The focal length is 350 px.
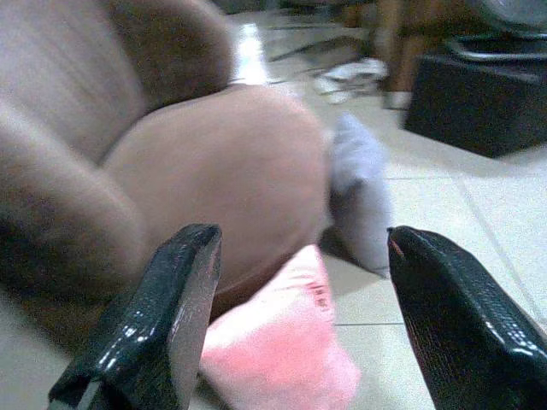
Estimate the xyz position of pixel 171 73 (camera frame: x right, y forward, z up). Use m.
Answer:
(-0.274, 0.917, 0.351)

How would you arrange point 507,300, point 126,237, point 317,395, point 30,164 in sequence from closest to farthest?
point 507,300 < point 30,164 < point 126,237 < point 317,395

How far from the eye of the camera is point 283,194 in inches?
25.22

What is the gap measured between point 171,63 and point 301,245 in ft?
2.009

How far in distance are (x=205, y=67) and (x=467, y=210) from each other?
90.4cm

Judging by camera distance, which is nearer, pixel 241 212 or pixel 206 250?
pixel 206 250

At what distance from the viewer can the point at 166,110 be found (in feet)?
3.008

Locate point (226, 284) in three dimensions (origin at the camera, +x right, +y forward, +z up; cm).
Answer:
(-7.8, 55.6, -12.4)

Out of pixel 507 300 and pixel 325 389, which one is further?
pixel 325 389

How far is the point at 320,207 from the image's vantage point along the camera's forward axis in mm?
683

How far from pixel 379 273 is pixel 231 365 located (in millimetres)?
568

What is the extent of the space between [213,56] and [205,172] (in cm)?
42.2

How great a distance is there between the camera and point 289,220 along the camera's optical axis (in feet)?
2.024

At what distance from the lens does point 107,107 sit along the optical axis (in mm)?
799

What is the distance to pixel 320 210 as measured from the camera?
0.683m

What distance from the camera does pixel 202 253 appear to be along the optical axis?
8.1cm

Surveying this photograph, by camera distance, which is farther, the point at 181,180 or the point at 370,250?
the point at 370,250

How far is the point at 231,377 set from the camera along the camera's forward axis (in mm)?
515

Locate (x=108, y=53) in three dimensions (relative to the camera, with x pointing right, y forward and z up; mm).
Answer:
(-390, 814, 358)

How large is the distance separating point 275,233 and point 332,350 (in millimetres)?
225

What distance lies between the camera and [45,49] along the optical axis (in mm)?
674

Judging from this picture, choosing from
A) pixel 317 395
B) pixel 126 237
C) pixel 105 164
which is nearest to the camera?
pixel 126 237
